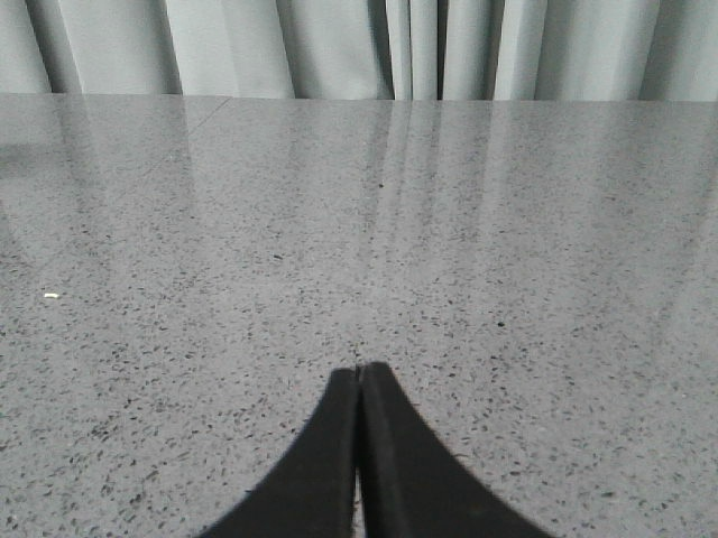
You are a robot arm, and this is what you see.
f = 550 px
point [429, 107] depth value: 58.9 cm
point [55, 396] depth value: 21.8 cm
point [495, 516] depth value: 6.4 cm
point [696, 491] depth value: 18.0 cm
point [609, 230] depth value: 34.0 cm
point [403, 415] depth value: 9.1 cm
